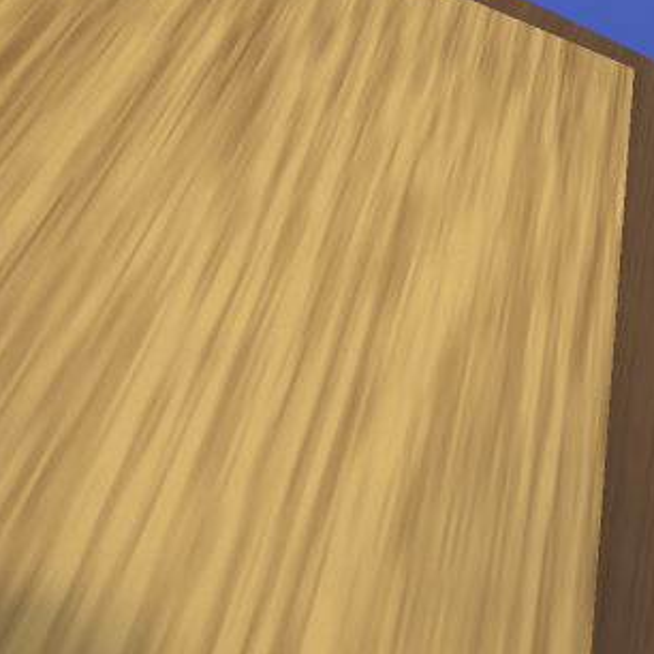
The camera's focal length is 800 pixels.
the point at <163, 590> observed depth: 16.2 centimeters
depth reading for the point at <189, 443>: 17.9 centimeters
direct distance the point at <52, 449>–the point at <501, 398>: 10.8 centimeters
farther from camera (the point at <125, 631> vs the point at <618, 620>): The point at <618, 620>
